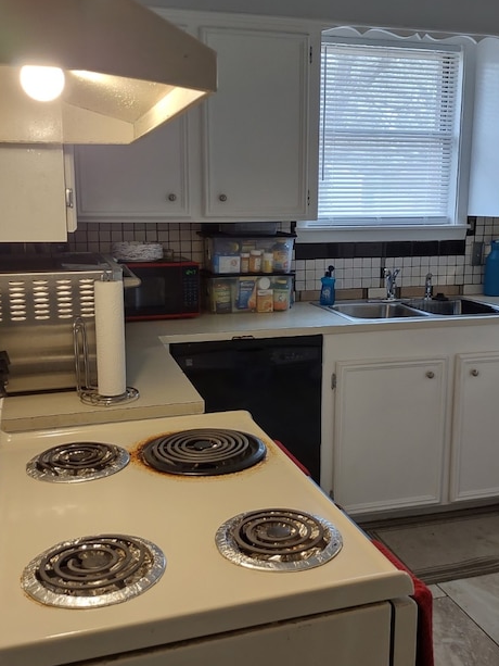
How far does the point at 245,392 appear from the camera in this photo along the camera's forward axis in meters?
2.83

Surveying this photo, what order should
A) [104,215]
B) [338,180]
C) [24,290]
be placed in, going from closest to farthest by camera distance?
[24,290] → [104,215] → [338,180]

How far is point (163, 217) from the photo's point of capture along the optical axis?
2.98 m

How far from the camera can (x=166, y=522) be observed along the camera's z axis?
127 centimetres

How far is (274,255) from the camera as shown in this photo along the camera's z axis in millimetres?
3226

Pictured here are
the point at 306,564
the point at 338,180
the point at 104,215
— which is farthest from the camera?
the point at 338,180

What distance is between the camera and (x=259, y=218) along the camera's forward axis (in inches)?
121

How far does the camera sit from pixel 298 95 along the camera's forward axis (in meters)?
3.02

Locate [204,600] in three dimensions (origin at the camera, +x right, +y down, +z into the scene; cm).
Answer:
(-7, 39, 102)

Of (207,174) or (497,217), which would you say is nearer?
(207,174)

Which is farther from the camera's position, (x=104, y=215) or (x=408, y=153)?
(x=408, y=153)

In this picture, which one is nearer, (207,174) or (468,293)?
(207,174)

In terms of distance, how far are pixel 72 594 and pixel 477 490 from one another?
2.60 metres

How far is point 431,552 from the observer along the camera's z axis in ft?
9.53

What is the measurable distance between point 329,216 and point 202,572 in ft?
8.70

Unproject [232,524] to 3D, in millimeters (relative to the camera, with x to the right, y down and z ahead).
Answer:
(-30, 347, 1253)

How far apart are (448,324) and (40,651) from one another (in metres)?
2.44

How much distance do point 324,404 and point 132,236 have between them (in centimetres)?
119

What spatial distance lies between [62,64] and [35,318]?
1257 millimetres

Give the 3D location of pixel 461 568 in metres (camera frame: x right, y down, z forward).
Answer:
(0.86, 0.95, 2.77)

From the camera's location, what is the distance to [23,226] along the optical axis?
1.74 meters

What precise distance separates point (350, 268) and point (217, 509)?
241 centimetres

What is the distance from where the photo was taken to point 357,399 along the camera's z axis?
9.81 ft
